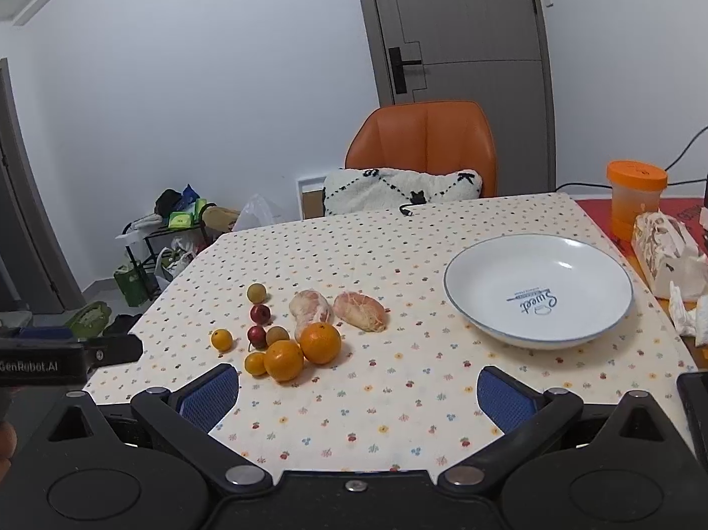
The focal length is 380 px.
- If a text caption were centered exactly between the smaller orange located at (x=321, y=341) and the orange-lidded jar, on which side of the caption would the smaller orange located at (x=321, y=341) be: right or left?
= left
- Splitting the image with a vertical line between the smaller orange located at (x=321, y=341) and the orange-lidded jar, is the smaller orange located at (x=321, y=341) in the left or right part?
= left
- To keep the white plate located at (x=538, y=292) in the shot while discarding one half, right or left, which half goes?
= left
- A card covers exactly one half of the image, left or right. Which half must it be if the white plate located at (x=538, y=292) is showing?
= left
